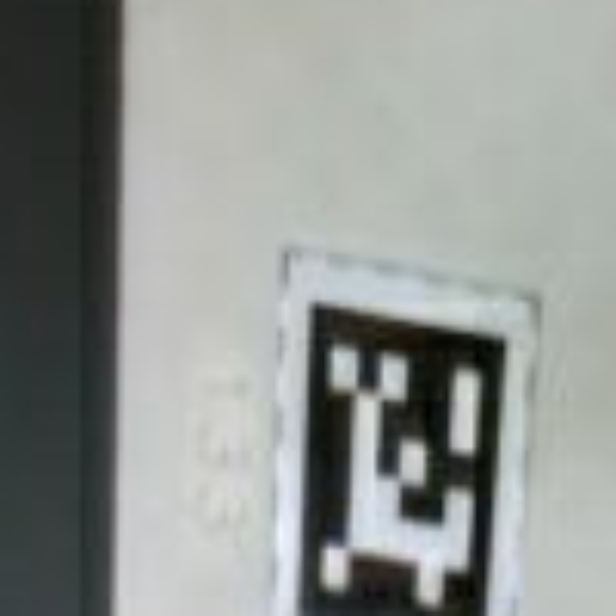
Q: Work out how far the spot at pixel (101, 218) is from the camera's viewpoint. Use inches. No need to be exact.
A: 5 inches
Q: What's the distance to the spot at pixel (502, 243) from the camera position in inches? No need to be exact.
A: 4 inches
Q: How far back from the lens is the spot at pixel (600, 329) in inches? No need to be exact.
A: 4 inches
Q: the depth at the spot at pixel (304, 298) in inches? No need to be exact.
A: 4 inches
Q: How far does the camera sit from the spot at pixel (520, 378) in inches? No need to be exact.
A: 4 inches
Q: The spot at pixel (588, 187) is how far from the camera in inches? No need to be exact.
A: 4 inches
